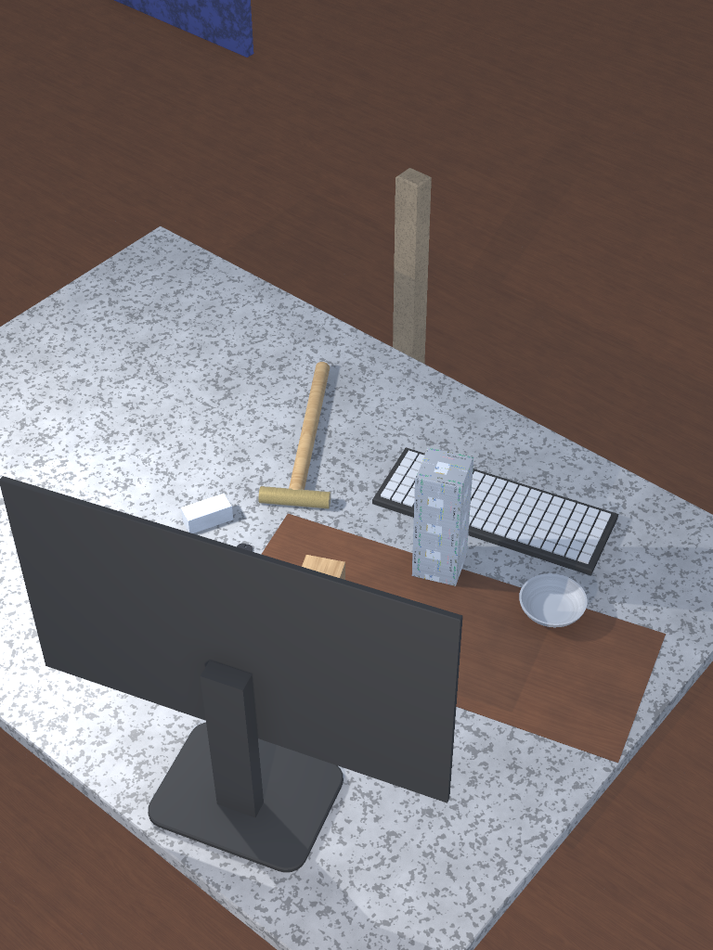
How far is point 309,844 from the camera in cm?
183.2

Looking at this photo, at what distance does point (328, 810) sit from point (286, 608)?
412 millimetres

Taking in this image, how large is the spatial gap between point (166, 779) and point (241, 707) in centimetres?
26.9

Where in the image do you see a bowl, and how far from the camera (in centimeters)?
(552,599), 212.4 centimeters

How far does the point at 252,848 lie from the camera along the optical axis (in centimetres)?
182.9

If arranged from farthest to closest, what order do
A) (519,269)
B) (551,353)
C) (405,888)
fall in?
(519,269), (551,353), (405,888)

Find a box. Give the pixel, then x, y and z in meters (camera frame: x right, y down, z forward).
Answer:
[441,516], at (0.120, 0.059, 2.054)

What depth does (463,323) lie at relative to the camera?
3.985 metres

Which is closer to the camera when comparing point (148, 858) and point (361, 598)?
point (361, 598)

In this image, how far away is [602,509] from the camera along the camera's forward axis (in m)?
2.240

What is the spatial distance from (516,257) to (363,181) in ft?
1.950

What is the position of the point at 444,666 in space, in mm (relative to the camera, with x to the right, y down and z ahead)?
(93, 203, 1537)

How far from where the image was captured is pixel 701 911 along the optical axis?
273.2 centimetres

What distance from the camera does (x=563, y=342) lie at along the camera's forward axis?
3924 mm

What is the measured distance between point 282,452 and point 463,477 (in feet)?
1.424

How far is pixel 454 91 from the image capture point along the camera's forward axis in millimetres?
4863

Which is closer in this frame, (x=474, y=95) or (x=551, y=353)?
(x=551, y=353)

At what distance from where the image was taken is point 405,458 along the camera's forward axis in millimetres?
2318

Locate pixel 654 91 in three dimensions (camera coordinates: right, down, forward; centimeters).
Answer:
(99.6, -128.5, 485.6)
